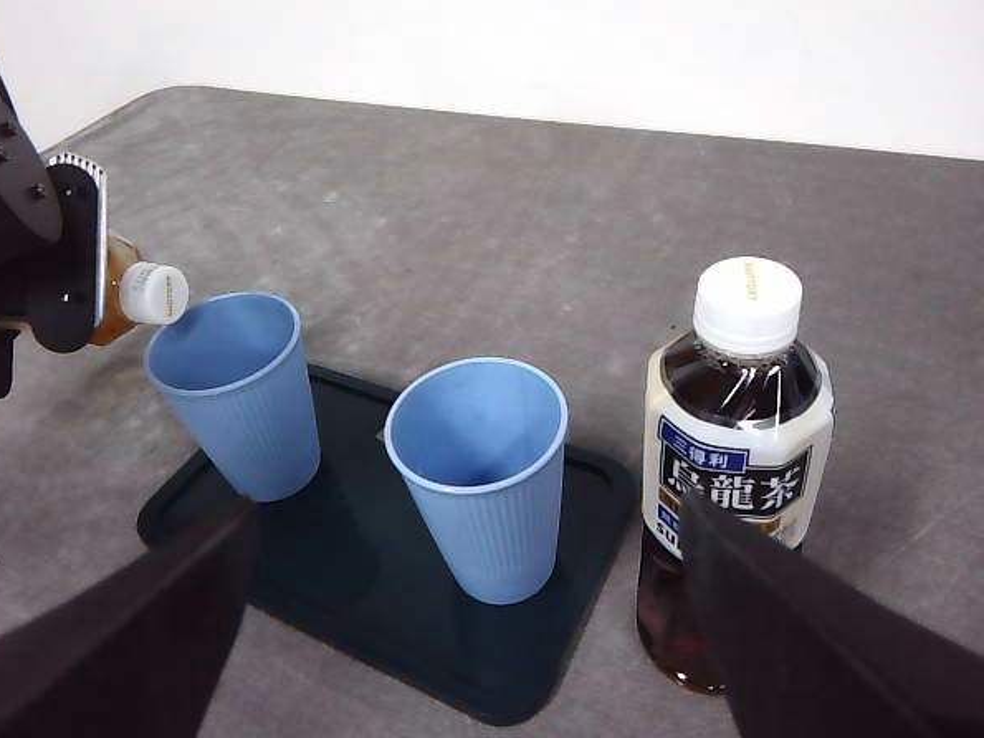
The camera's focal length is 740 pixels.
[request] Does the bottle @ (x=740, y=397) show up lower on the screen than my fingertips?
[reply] no
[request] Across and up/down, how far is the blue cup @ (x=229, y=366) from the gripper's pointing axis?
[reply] 0.142 m to the left, 0.104 m down
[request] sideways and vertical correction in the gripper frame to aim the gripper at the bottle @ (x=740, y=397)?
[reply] 0.086 m to the right, 0.032 m down
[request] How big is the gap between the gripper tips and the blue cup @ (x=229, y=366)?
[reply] 0.350 m
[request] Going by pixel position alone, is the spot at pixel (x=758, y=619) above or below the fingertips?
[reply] below
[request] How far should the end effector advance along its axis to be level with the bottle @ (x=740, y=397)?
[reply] 0.110 m
